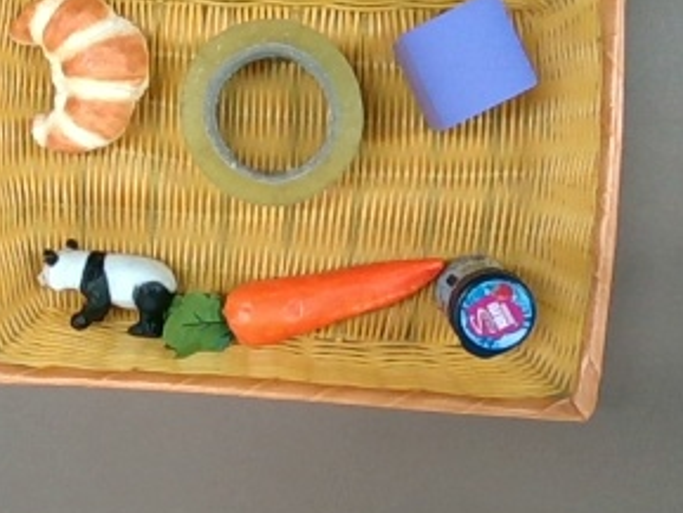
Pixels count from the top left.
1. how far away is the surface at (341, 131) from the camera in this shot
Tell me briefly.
22.2 in from the camera.
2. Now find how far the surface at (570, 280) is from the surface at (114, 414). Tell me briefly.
About 12.5 in apart.
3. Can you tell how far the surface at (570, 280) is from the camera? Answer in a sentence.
The surface at (570, 280) sits about 22.9 in away.
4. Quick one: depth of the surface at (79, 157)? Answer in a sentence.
That's 23.7 in.
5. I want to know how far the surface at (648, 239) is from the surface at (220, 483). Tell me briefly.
Around 13.1 in, point to point.
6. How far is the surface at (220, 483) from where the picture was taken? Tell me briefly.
24.9 in from the camera.
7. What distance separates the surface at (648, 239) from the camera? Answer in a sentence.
I'd say 24.7 in.
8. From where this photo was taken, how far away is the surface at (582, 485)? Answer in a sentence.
It's 25.3 in away.
